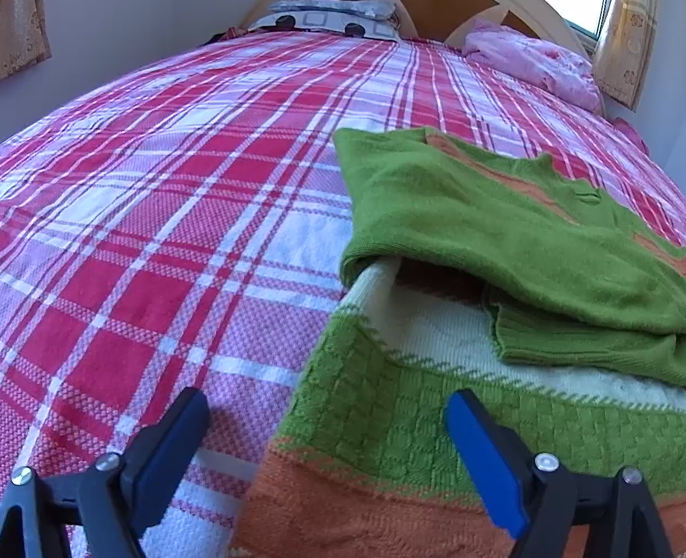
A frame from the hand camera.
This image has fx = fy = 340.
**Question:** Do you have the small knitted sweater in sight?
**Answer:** yes

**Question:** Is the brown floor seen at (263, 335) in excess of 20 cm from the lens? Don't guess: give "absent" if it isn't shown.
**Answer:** absent

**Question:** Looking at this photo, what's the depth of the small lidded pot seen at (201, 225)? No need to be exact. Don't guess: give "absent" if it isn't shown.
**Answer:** absent

